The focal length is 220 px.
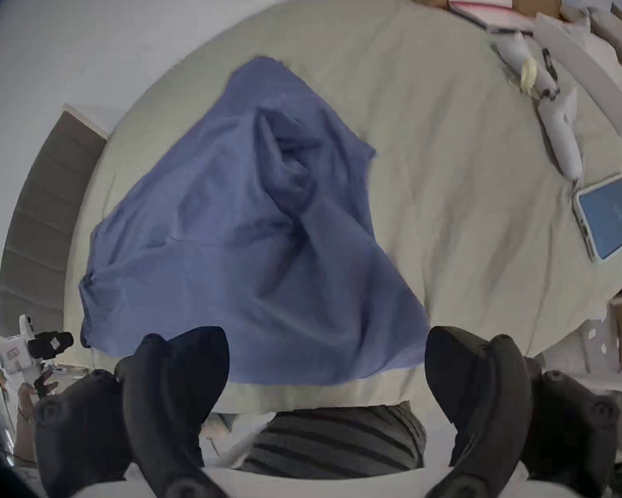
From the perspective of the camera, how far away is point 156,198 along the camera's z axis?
30.7 centimetres

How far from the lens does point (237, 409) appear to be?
190mm

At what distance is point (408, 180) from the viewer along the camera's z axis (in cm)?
17.7

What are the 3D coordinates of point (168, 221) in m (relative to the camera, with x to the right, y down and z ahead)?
(-0.198, -0.034, 0.269)

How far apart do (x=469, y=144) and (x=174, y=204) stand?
359 millimetres

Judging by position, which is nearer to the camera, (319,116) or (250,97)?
(319,116)

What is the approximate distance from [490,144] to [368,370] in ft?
0.762

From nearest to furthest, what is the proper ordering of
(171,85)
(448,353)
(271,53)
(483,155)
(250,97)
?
(448,353) → (483,155) → (250,97) → (271,53) → (171,85)

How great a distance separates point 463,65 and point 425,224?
0.251 m

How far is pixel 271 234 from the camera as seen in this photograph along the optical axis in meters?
0.206

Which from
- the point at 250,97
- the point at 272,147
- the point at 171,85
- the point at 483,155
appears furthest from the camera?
the point at 171,85

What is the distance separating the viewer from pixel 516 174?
13.9 centimetres

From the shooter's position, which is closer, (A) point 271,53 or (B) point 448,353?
(B) point 448,353

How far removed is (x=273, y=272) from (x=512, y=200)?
22.2 centimetres

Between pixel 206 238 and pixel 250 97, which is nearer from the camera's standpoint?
pixel 206 238

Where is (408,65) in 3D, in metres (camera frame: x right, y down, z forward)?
(0.126, -0.240, 0.209)

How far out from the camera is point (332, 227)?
18.5 cm

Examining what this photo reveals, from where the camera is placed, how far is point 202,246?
0.236 meters

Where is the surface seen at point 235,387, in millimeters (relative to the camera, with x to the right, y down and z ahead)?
(-77, 141, 194)

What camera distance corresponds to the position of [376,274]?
0.549 ft

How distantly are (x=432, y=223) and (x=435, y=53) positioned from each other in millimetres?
270

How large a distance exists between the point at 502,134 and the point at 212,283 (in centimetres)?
34.0

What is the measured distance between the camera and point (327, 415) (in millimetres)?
159
